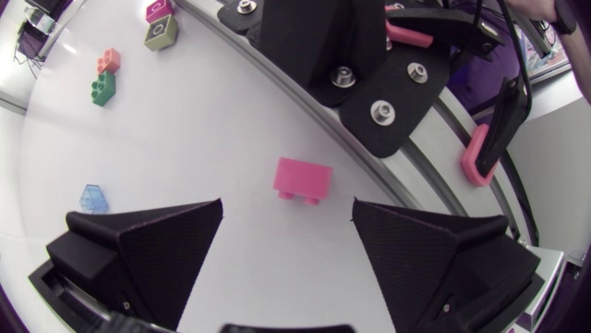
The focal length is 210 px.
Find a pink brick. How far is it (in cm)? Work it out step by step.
Position in the image: (302, 177)
Endpoints: (275, 176), (329, 187)
Size in the image = sqrt((329 - 275)^2 + (187 - 176)^2) = 55 px
True size ≈ 3.2 cm
Distance from the camera = focal length * true size / size in the image = 210 * 3.2 / 55 = 12.2 cm
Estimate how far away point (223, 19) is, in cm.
12.7
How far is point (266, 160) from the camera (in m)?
0.153
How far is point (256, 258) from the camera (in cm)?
14.2
